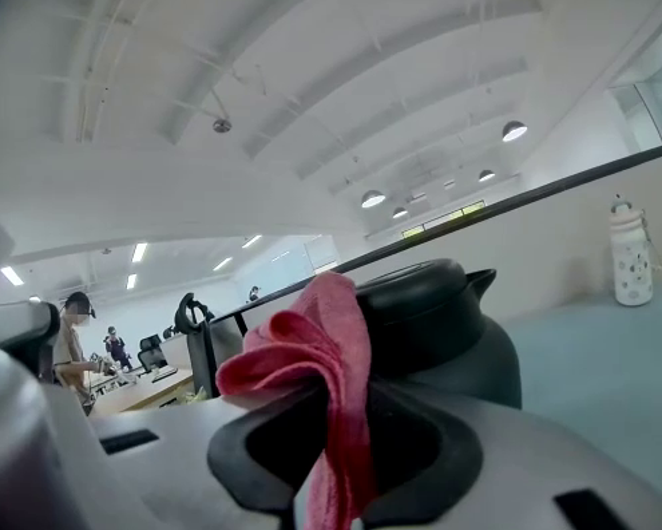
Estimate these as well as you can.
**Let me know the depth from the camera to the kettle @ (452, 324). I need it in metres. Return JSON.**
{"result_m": 0.09}

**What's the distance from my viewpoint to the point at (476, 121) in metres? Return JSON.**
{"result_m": 3.41}

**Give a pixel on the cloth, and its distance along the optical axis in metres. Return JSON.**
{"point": [348, 386], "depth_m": 0.09}

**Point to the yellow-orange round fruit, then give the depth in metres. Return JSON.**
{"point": null, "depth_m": null}

